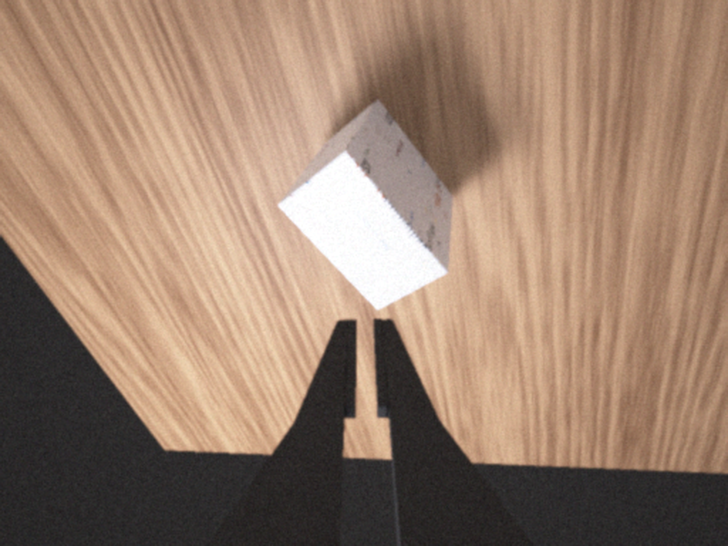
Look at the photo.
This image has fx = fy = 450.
Input: distance from fingertips to the box near column 374, row 208?
Output: 3.2 inches
Input: Figure out the distance from the fingertips to the surface at column 649, row 238.
Output: 8.7 inches
Input: What's the lateral misalignment of the surface at column 122, row 105 relative to the jaws?
Output: Left 5.9 inches
Input: distance from camera to the surface at column 122, row 105?
Output: 11.1 inches
Input: How much approach distance remains between the fingertips and the surface at column 195, row 36?
Output: 6.8 inches
